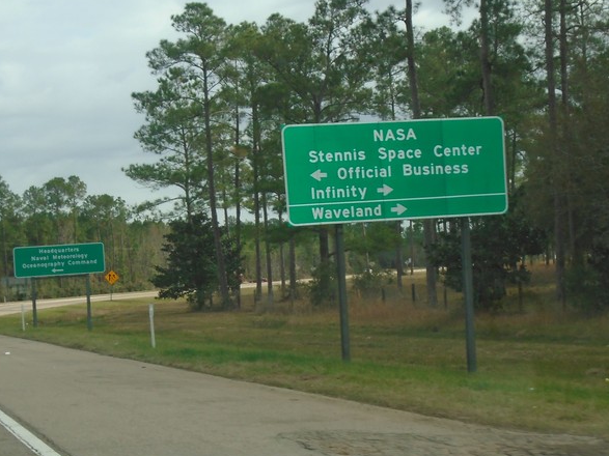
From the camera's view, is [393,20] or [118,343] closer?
[118,343]

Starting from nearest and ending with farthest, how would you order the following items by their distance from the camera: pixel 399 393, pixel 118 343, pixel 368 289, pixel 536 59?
pixel 399 393 < pixel 118 343 < pixel 536 59 < pixel 368 289

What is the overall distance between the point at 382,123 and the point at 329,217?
7.13ft

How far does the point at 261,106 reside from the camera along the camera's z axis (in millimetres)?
53761

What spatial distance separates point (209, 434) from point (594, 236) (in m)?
28.9

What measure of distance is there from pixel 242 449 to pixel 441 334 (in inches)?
945

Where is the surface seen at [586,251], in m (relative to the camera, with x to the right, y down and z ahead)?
(11.77, 0.97, 42.47)

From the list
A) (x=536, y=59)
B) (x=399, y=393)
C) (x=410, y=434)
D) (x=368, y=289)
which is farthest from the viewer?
(x=368, y=289)

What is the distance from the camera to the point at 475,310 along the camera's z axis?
1584 inches

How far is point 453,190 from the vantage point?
20.2 meters

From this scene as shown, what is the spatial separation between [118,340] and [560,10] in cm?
2266

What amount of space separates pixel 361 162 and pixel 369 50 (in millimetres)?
28265

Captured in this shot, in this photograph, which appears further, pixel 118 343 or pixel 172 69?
pixel 172 69

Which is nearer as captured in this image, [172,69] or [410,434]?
[410,434]

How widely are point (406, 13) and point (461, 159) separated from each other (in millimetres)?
25940

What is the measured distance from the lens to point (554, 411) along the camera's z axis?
42.2 ft

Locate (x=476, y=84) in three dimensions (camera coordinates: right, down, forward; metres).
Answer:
(7.51, -6.27, 44.59)

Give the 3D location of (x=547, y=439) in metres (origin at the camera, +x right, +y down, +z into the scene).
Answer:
(2.64, 2.30, 11.04)

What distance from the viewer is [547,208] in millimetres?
45235

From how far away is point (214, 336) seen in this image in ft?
129

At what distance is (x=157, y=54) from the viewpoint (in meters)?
59.1

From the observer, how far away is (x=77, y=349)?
106 feet

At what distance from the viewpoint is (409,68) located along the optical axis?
151 feet
